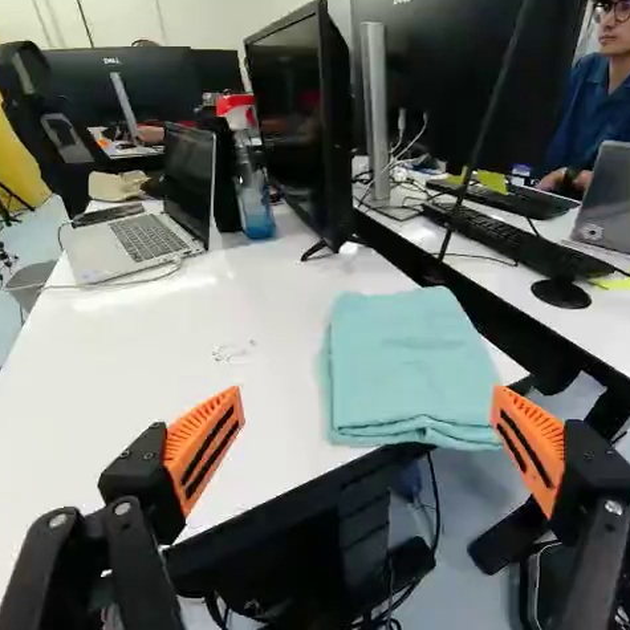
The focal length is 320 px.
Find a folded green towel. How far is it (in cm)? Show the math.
Pixel: (409, 364)
Opposite edges: (320, 372), (495, 368)
Size in the image = sqrt((495 - 320)^2 + (372 - 368)^2) = 175 px
Real size ≈ 21.4 cm
Depth = focal length * real size / size in the image = 320 * 21.4 / 175 = 39.1 cm
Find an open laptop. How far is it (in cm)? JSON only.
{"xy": [150, 246], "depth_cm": 66.4}
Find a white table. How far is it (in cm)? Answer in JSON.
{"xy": [126, 391], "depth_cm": 36.5}
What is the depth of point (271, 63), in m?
0.60
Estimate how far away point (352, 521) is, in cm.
45.3
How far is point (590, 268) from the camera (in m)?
0.55
